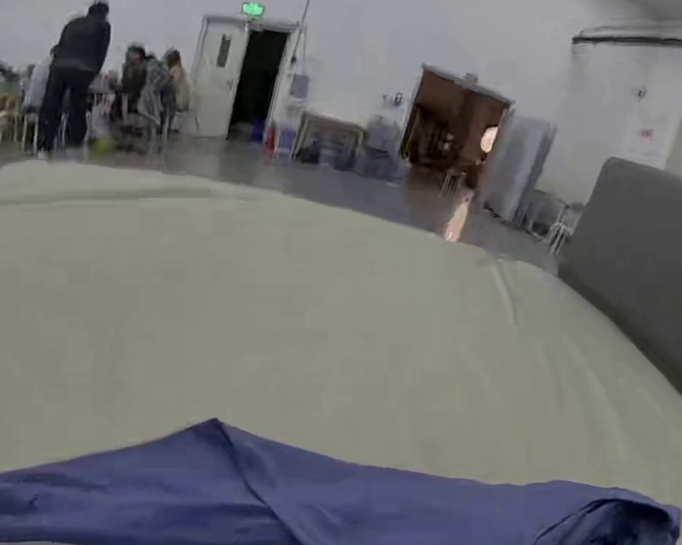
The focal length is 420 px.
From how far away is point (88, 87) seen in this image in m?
3.813

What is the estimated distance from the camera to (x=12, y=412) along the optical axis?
28.6 cm

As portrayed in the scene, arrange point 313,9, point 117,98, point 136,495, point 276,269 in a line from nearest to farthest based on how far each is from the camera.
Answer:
point 136,495
point 276,269
point 117,98
point 313,9

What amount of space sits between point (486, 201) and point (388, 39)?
307.9cm

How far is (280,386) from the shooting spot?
425 millimetres

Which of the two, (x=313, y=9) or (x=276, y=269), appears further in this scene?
(x=313, y=9)

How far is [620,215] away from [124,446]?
1.421 m

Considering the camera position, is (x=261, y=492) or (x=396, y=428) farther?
(x=396, y=428)

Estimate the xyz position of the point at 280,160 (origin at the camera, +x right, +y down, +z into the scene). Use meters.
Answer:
(-0.823, -1.599, 5.839)

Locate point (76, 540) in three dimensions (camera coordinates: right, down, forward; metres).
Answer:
(-0.180, 0.168, 0.203)

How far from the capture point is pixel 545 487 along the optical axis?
0.349 m

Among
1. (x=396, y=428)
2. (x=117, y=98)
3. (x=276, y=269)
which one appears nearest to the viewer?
(x=396, y=428)

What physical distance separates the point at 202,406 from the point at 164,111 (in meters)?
4.930

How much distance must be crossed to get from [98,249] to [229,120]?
21.559ft

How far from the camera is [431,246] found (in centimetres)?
122.1

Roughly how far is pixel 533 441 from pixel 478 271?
692mm

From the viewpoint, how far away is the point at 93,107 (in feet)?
13.100

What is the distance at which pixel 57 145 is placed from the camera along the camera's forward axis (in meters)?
3.975

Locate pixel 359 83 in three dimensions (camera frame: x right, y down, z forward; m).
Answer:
(0.303, -3.027, 6.387)

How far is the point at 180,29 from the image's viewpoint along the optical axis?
5.787 metres

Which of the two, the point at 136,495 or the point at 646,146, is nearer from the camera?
the point at 136,495

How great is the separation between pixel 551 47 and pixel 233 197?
742.2 centimetres

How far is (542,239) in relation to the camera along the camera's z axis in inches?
249.10
